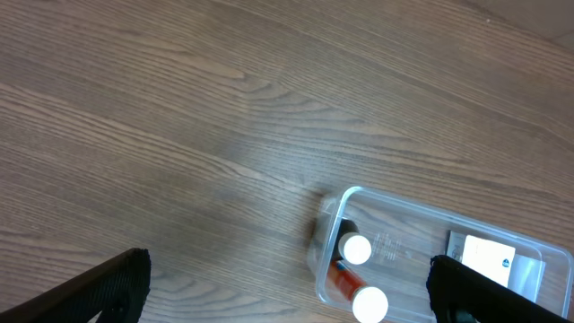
**Question:** So which is further, the spot at (78, 293) or the spot at (297, 32)?
**Answer:** the spot at (297, 32)

**Question:** So which is further, the spot at (375, 299) or the spot at (298, 254)?
**Answer:** the spot at (298, 254)

**Question:** So which is further, the spot at (454, 173) or the spot at (193, 178)?
**Answer:** the spot at (454, 173)

